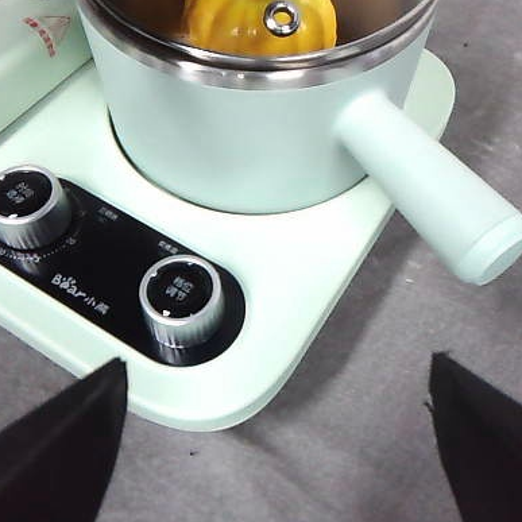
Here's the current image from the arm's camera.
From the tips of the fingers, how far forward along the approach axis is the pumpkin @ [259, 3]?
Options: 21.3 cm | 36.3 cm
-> 21.3 cm
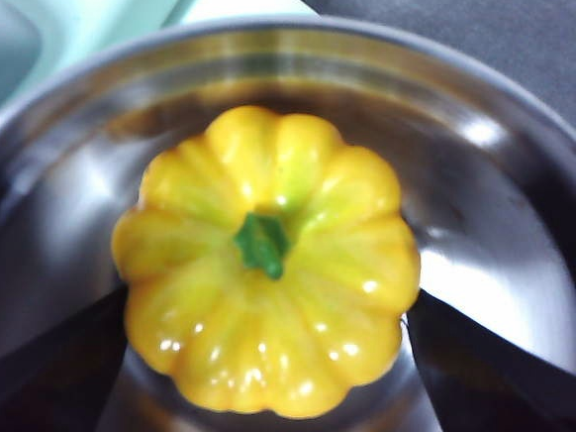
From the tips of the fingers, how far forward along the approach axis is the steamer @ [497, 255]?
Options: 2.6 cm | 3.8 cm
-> 2.6 cm
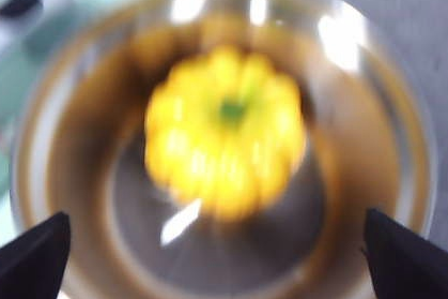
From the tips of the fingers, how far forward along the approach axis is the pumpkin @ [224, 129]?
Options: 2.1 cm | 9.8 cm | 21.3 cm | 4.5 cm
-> 9.8 cm
